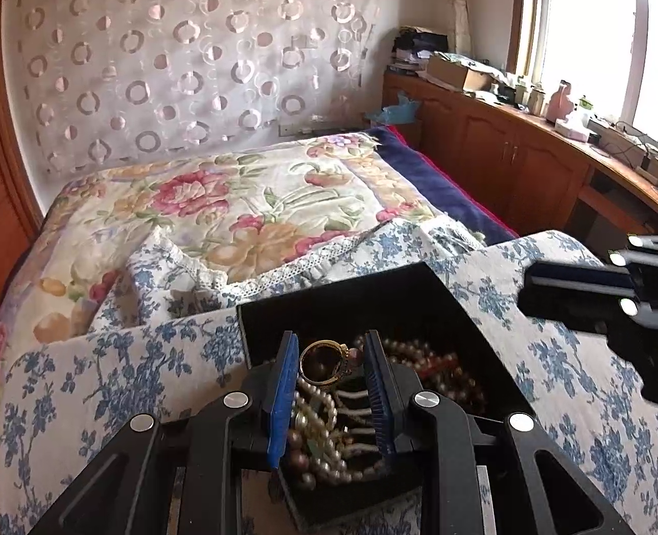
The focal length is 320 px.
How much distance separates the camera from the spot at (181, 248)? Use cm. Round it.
73

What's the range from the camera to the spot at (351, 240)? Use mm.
708

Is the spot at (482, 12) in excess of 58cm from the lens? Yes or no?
Yes

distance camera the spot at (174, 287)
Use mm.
596

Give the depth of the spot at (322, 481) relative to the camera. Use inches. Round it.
6

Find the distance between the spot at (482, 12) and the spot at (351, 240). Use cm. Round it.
191

